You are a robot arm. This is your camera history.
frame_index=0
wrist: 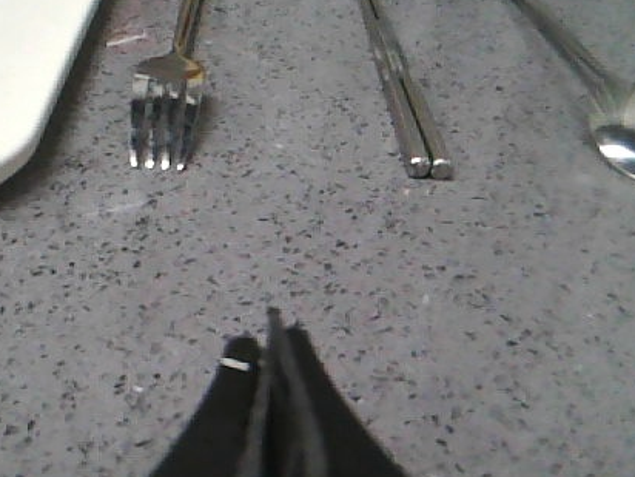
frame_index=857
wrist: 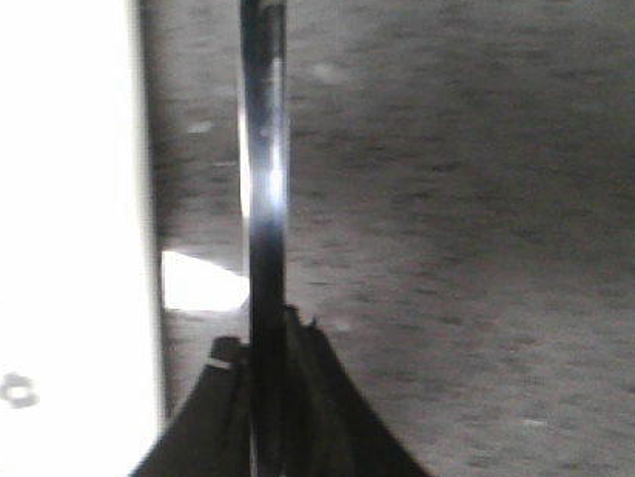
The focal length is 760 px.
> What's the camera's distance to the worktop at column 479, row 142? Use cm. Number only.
20.6
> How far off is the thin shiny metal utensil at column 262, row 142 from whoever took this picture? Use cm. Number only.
10.2
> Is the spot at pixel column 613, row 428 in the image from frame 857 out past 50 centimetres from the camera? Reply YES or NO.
NO
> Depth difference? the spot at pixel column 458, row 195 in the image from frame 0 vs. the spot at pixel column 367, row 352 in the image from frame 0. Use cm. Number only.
5.6
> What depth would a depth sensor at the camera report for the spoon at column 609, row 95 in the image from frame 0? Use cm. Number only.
30.3
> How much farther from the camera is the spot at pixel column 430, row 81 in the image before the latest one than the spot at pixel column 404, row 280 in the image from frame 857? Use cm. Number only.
8.9
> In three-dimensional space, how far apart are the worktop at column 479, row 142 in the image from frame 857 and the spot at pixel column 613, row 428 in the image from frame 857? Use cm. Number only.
8.8
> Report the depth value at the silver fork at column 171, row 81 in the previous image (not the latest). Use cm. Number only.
24.8
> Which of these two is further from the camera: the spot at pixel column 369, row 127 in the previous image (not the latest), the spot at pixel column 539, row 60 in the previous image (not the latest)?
spot at pixel column 539, row 60 in the previous image (not the latest)
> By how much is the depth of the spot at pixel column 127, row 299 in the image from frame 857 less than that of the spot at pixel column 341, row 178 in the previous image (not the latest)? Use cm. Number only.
3.5
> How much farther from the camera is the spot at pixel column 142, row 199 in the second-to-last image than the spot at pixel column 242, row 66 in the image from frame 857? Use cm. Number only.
12.5
